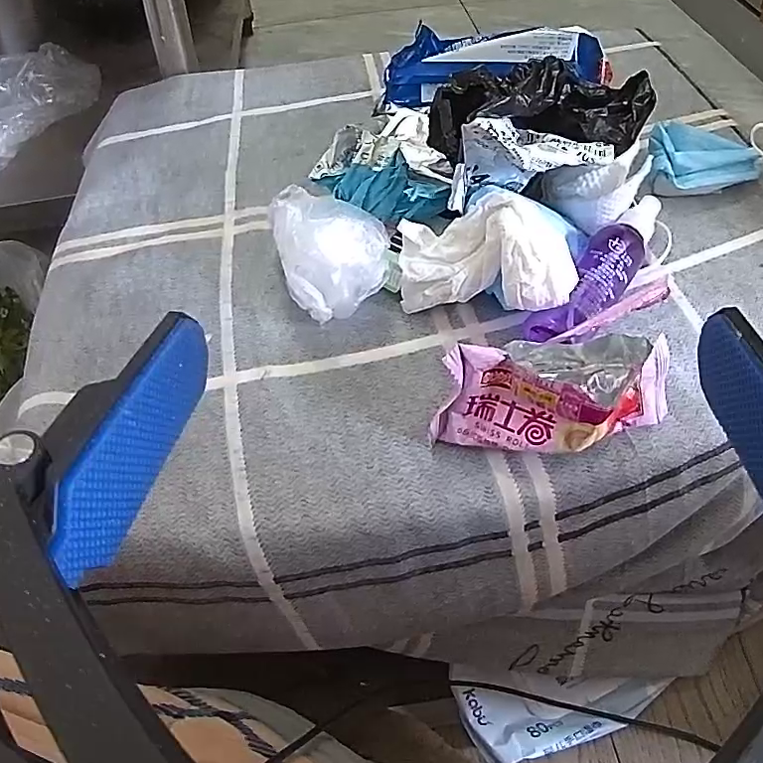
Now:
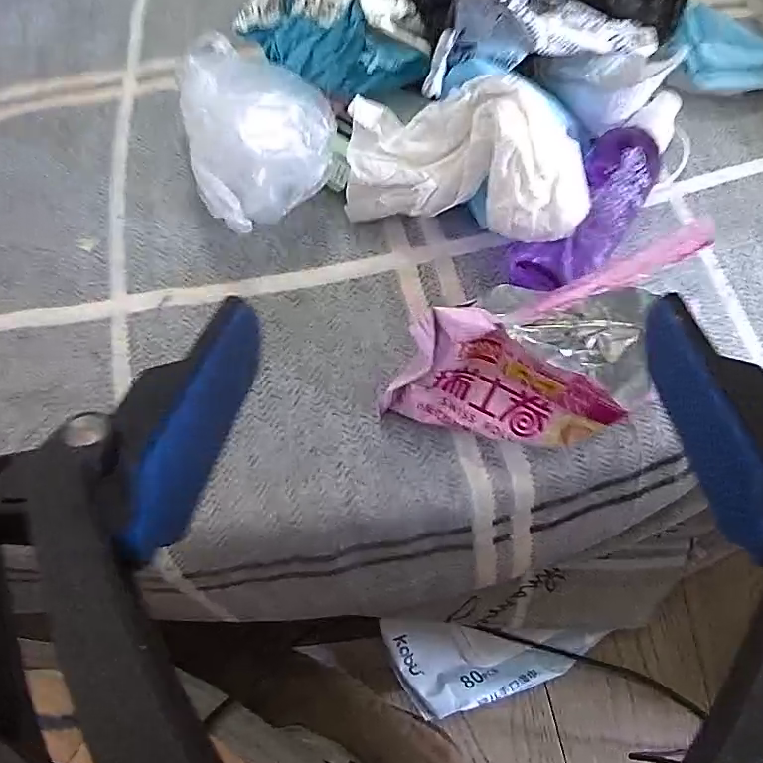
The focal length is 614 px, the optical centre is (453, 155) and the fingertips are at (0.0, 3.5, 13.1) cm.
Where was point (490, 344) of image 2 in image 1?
[503, 373]
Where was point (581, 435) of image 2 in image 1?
[581, 439]
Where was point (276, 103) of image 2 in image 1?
[345, 224]
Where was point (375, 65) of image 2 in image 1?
[416, 196]
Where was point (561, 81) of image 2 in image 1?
[560, 198]
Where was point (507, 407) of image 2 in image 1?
[522, 423]
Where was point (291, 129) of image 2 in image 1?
[357, 242]
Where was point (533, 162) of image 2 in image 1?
[530, 250]
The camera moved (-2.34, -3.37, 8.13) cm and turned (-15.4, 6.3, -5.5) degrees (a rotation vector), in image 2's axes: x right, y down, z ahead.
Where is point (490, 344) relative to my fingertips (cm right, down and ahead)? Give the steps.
In image 1: (503, 373)
Lens distortion: small
With the camera's turn undone = (503, 373) rotated by (15.4, -6.3, 5.5) degrees = (422, 200)
Parallax in y = 200 − 344 = -144 px
Pixels from centre = 200 − 155 = 45 px
Depth = (focal length × move down − pixels from centre × move ahead) ÷ parallax = (614 × (-3.37) − 45 × 8.13) ÷ (-144) = (-2069.18 − 365.85) ÷ (-144) = -2435.03 ÷ (-144) = 16.9 cm
Right of the camera ≈ 1.0 cm
Down from the camera ≈ 5.4 cm
Offset = (right, down, depth) − fingertips = (1.0, 5.4, 16.9) − (0.0, 3.5, 13.1) = (1.0, 1.9, 3.8) cm
If I closed now, would that point be between the fingertips? no
